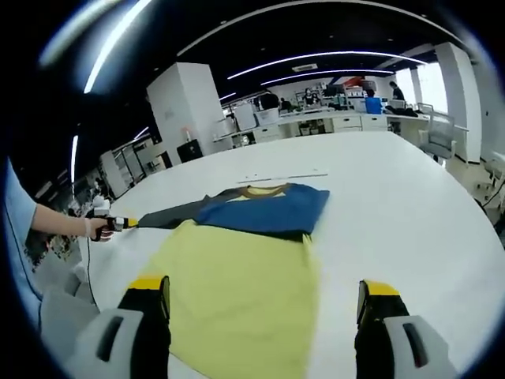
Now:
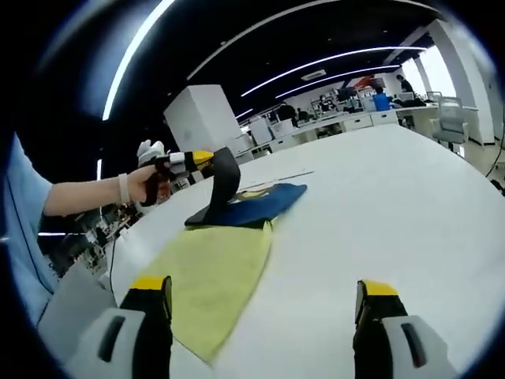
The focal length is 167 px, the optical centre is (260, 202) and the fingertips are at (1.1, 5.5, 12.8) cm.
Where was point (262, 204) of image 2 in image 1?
[279, 206]
